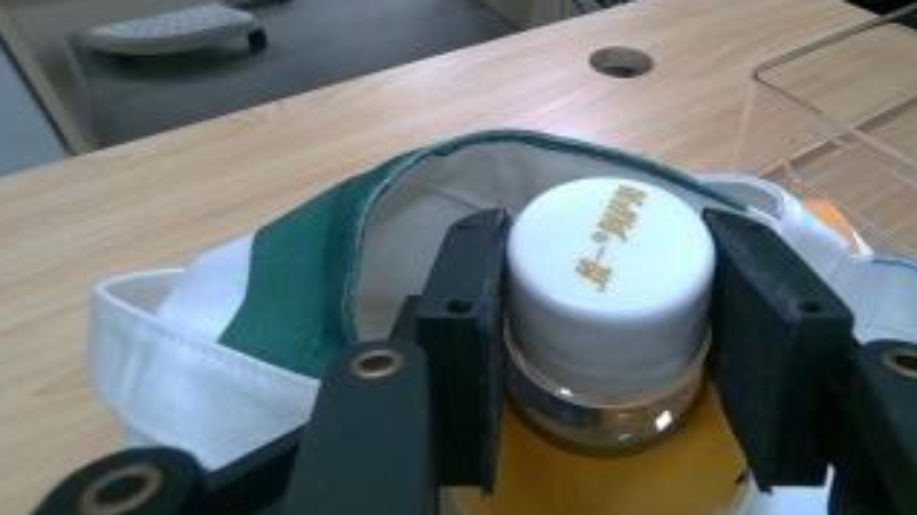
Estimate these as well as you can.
depth of the white cap at <611, 258>
Reply in plain English.
Answer:
The white cap at <611, 258> appears at a camera distance of 3.3 in.
Is the white cap at <611, 258> more than 1.9 in in width? Answer yes or no.
Answer:
no
